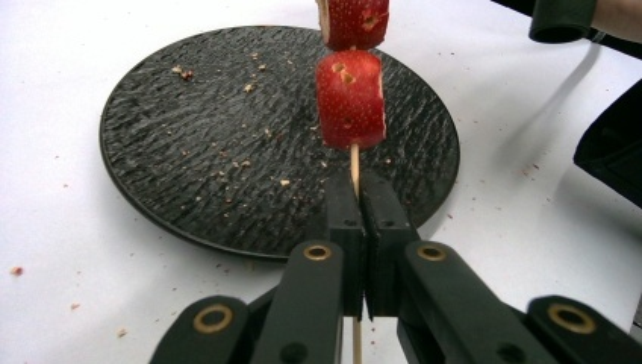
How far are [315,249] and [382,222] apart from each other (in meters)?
0.018

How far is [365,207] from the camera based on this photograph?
3.51 inches

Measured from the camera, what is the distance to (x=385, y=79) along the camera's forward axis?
9.72 inches

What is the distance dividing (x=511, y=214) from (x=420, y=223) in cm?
7.9

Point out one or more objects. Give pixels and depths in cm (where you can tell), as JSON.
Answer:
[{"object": "thin wooden skewer", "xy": [353, 161]}, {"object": "round black plate", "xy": [227, 152], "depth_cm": 18.7}]

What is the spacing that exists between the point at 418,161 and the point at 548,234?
0.287 ft

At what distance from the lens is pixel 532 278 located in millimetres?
171

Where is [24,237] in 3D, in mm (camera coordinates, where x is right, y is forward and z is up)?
(-137, 151, -25)

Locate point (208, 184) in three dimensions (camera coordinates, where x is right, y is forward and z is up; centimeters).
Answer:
(-5.8, 16.7, -0.1)

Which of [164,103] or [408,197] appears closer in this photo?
[408,197]

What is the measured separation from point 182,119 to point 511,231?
205 millimetres

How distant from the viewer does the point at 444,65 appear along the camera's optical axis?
0.309 metres

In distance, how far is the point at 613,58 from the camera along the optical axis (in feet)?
1.195

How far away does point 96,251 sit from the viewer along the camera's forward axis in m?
0.151

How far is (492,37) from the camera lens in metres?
0.364

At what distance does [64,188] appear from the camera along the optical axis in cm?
17.0

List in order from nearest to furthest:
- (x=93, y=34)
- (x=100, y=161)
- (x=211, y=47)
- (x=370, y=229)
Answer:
(x=370, y=229), (x=100, y=161), (x=211, y=47), (x=93, y=34)

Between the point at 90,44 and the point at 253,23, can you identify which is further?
the point at 253,23
